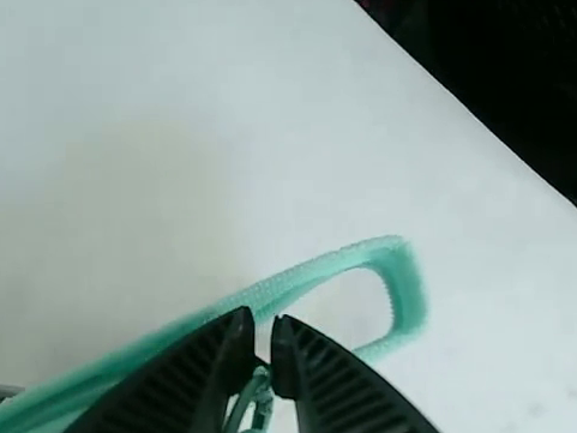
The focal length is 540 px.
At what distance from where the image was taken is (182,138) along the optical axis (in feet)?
1.264

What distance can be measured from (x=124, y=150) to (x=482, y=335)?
0.278 metres

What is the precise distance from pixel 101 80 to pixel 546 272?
13.83 inches

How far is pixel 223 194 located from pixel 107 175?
7.9 centimetres

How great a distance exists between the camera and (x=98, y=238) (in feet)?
1.137

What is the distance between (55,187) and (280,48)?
19.7 cm

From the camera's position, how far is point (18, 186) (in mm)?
346

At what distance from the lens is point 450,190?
416 mm

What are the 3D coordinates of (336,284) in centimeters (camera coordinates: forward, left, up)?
(37.1, -3.3, -4.7)

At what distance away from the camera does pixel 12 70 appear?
1.222 feet

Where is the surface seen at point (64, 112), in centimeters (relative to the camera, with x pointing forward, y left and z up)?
(37.1, 15.4, 7.2)

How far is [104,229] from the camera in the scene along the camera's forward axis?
349 millimetres

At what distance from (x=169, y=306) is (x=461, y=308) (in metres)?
0.200

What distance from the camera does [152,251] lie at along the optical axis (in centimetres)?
35.2

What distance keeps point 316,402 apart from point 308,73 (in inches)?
13.93

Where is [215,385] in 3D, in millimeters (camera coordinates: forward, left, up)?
(106, 14, -33)

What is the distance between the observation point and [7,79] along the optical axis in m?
0.370

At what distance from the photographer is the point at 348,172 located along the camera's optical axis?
40.3 centimetres
